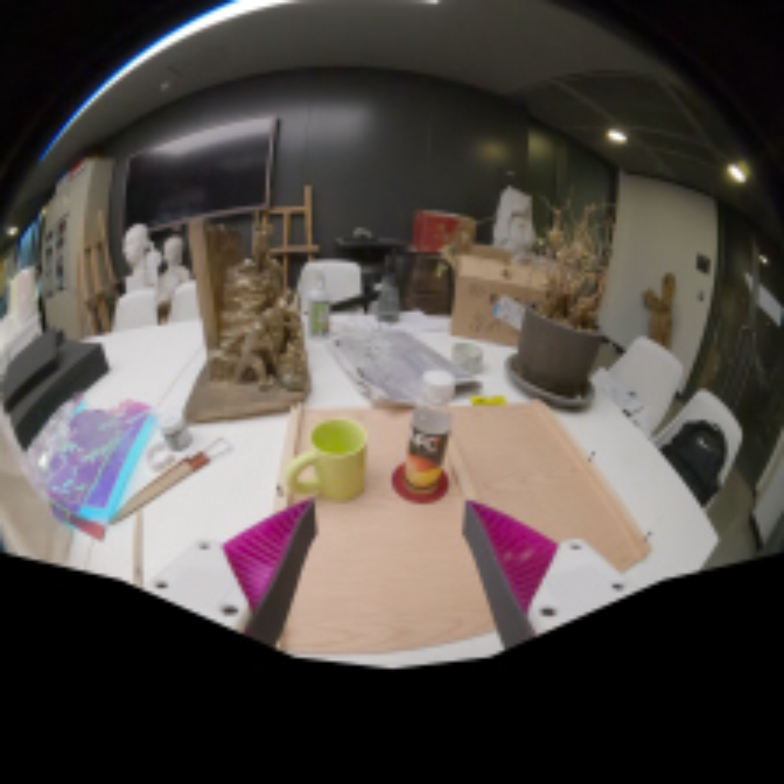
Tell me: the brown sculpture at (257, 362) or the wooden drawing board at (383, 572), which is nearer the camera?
the wooden drawing board
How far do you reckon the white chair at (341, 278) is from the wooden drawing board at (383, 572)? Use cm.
169.3cm
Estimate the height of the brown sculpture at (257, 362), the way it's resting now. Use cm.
33.7cm
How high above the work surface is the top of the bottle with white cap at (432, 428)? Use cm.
18.7cm
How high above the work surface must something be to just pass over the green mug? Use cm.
10.0cm
